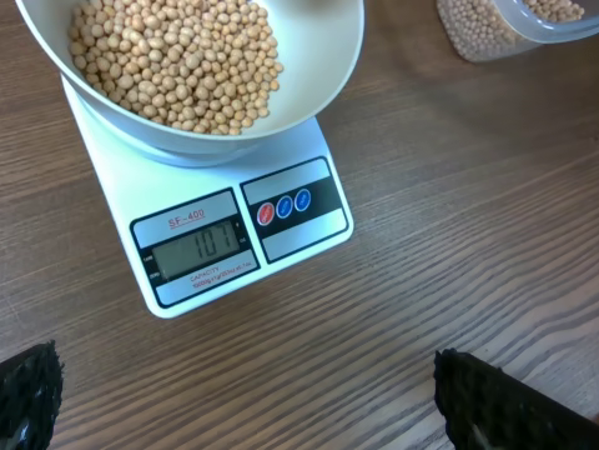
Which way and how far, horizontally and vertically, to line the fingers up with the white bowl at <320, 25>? Right 37 mm, then up 74 mm
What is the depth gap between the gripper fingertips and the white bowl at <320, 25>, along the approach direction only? 196 mm
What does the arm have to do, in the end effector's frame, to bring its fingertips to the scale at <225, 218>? Left 21 mm, then down 36 mm, then forward 162 mm
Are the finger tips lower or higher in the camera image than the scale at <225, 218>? Lower
